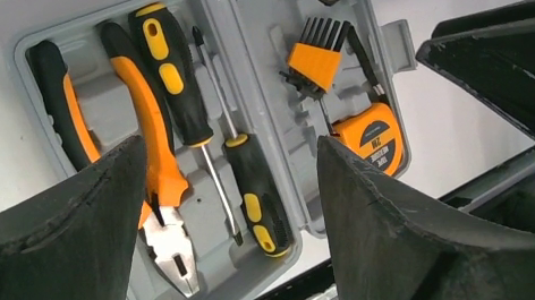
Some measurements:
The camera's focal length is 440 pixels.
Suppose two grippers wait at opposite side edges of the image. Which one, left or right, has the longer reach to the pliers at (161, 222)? Right.
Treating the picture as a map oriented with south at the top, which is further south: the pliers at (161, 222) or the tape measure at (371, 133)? The tape measure.
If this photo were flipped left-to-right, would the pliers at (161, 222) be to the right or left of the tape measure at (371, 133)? Right.
